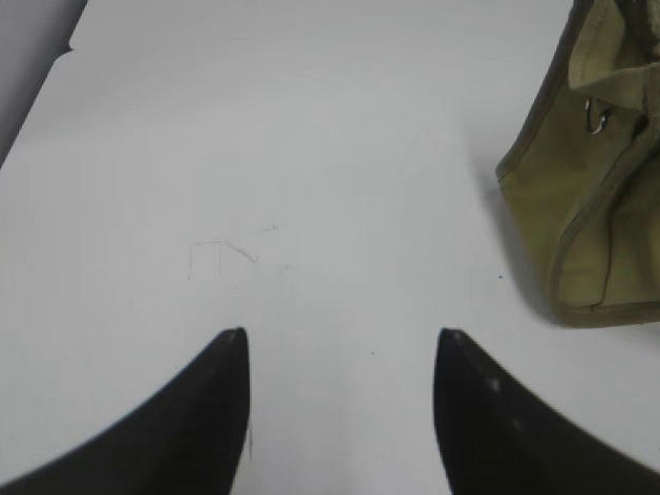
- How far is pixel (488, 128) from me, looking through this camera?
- About 53 centimeters from the camera.
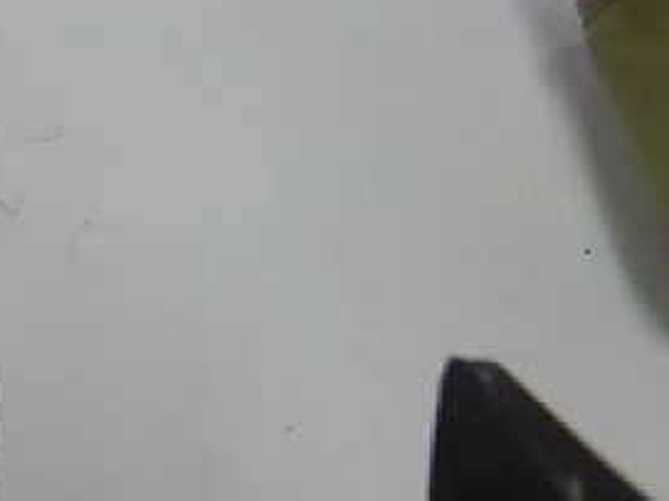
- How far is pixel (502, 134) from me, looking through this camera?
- About 46 centimeters from the camera.
